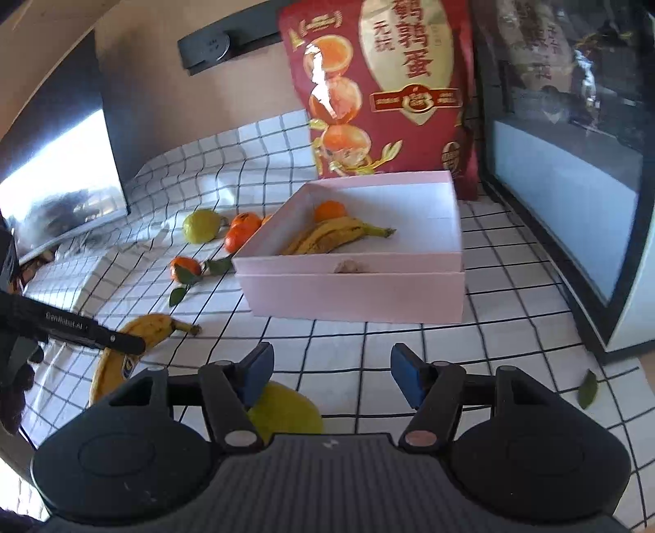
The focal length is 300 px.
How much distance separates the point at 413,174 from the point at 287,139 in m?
0.27

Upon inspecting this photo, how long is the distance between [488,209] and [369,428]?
0.34 meters

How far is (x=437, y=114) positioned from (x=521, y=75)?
0.15m

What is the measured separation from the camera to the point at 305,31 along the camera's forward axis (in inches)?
13.19

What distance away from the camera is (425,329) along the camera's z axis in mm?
239

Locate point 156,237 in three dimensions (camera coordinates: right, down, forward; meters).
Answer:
(-0.345, -0.075, 0.530)

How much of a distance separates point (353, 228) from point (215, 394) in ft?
1.02

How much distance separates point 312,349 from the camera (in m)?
0.25

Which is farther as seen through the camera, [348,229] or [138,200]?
[138,200]

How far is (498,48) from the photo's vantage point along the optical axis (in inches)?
11.35

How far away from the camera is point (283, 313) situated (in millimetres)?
286

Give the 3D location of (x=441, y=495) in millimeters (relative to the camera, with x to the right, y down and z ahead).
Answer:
(19, 37, 39)

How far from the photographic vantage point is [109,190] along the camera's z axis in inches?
18.26

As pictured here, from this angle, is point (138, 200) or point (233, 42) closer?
point (233, 42)

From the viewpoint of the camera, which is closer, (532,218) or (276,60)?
(532,218)

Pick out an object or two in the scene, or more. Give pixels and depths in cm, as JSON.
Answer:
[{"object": "red snack bag", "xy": [389, 82], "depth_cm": 33.3}, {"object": "open pink cardboard box", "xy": [356, 287], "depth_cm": 24.2}, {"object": "yellow-green lemon-like fruit", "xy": [287, 414], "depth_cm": 13.8}]

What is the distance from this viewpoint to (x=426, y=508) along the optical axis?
0.121 feet

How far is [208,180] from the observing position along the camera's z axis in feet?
1.71
